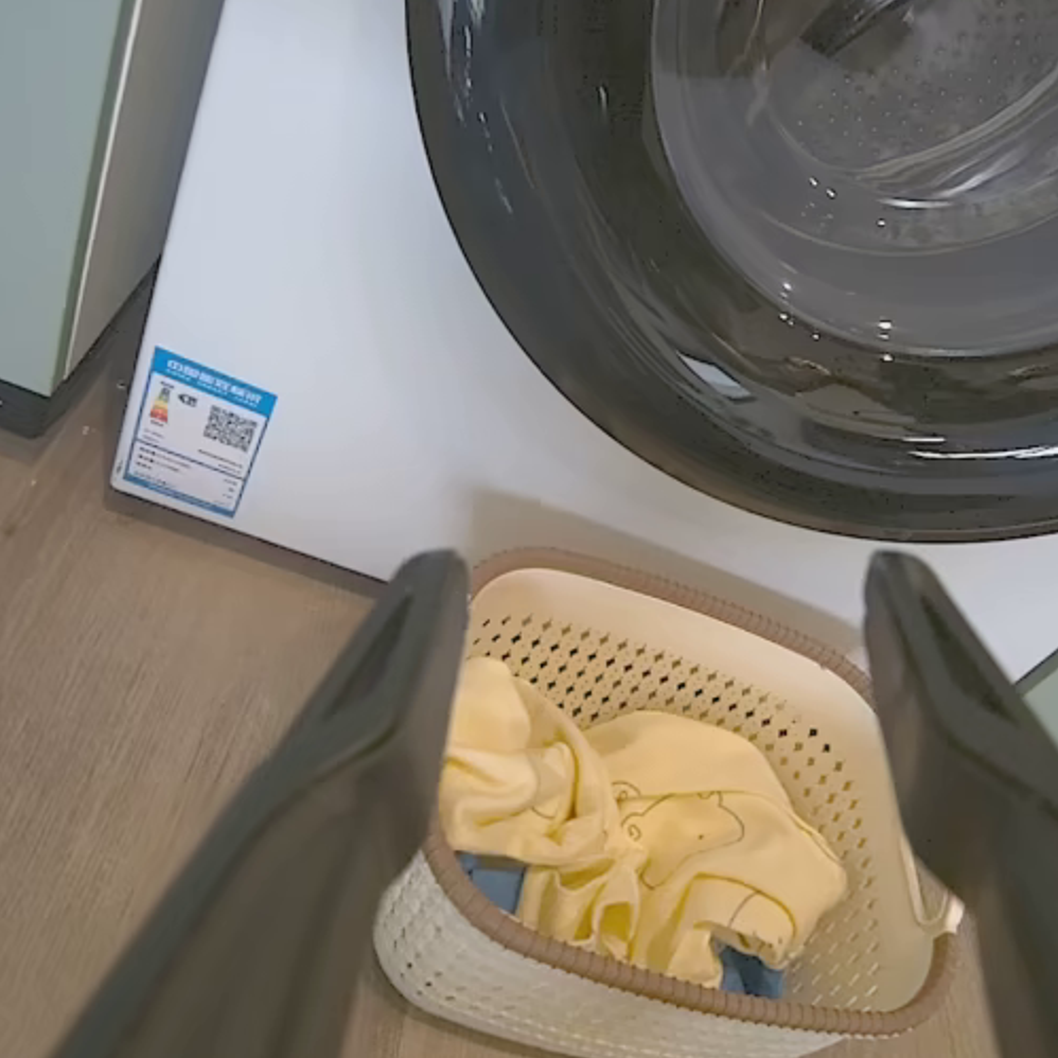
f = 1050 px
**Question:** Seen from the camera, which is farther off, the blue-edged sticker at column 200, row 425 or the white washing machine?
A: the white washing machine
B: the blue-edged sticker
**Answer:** B

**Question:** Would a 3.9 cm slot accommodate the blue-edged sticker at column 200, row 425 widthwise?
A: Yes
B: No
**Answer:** B

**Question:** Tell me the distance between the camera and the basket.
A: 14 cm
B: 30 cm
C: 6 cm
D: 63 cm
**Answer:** D

